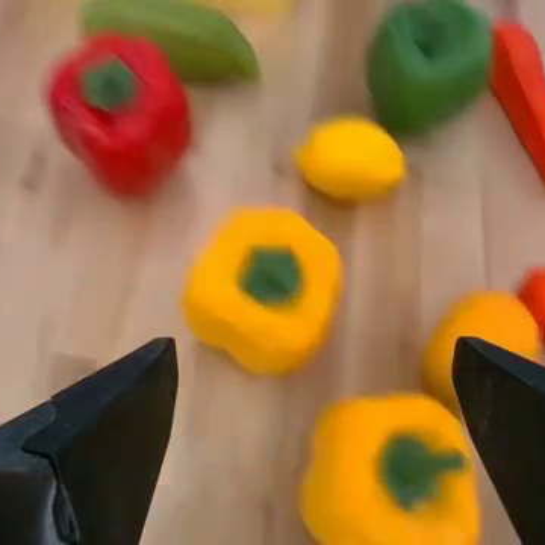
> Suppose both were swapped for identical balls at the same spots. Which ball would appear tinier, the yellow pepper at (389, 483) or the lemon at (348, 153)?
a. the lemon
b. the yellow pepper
a
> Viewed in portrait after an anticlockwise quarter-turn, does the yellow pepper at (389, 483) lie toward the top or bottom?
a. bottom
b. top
b
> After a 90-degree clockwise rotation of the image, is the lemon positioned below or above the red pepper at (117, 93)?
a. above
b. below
b
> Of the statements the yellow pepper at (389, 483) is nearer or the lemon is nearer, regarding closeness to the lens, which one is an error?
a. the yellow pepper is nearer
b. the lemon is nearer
b
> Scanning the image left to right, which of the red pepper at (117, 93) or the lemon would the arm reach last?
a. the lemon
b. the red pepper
a
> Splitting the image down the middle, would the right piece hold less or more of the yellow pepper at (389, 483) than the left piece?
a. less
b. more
b
